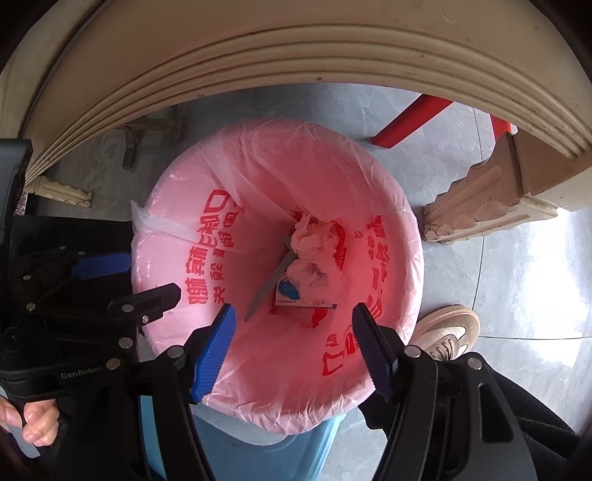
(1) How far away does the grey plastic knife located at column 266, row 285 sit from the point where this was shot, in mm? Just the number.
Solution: 384
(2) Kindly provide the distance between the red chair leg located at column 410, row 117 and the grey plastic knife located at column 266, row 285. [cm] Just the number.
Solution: 37.8
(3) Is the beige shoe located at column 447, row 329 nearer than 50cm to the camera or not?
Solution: Yep
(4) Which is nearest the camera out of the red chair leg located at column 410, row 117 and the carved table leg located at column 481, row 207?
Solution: carved table leg
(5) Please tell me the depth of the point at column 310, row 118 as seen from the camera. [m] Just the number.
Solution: 0.453
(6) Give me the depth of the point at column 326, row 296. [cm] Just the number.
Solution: 34.8
